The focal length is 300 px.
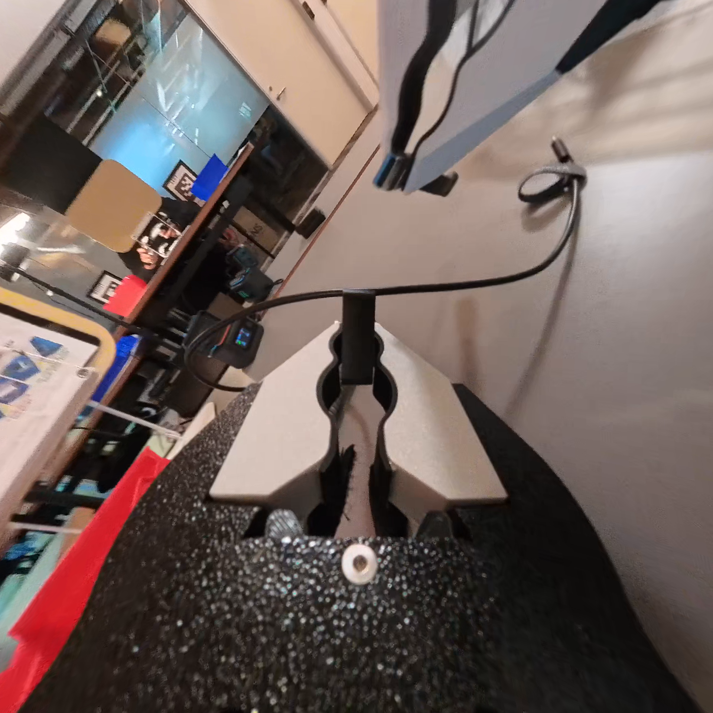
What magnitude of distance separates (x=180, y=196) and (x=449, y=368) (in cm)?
278.5

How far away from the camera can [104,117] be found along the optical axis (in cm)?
282.4

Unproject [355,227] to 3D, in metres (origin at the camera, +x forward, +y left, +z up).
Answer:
(0.444, 0.001, 0.192)

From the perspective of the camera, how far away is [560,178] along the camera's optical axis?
8.43 inches

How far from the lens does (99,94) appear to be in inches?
109.54

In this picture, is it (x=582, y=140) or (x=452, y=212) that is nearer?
(x=582, y=140)

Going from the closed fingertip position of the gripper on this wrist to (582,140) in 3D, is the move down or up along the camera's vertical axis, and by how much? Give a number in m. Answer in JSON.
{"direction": "up", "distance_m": 0.145}

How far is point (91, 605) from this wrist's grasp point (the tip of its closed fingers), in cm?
12.5

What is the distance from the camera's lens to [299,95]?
3519 millimetres

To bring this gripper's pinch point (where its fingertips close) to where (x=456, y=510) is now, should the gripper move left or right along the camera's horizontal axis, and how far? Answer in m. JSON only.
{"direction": "right", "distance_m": 0.021}

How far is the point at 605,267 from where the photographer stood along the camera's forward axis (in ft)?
0.540

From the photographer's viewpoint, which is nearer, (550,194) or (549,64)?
(549,64)

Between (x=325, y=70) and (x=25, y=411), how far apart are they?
475.9 cm

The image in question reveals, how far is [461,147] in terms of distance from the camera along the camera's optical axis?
0.351 ft

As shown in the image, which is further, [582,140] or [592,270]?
[582,140]

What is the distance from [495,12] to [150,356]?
200.4cm

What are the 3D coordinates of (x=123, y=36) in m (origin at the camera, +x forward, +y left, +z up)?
(2.739, 2.130, 2.933)

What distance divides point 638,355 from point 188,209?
2389mm

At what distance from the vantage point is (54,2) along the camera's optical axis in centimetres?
242.1

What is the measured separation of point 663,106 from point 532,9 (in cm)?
20.3

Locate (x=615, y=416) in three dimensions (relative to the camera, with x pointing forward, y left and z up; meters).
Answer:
(0.130, -0.113, -0.026)

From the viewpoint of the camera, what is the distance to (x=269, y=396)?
0.295ft

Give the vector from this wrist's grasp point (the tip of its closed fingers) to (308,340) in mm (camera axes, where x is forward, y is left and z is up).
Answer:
(219, 60, 4)

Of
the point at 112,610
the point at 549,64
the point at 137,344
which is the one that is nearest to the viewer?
the point at 112,610

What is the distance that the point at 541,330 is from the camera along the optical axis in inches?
6.77

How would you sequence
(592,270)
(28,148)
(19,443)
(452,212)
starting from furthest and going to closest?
1. (28,148)
2. (19,443)
3. (452,212)
4. (592,270)

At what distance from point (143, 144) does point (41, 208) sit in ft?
3.626
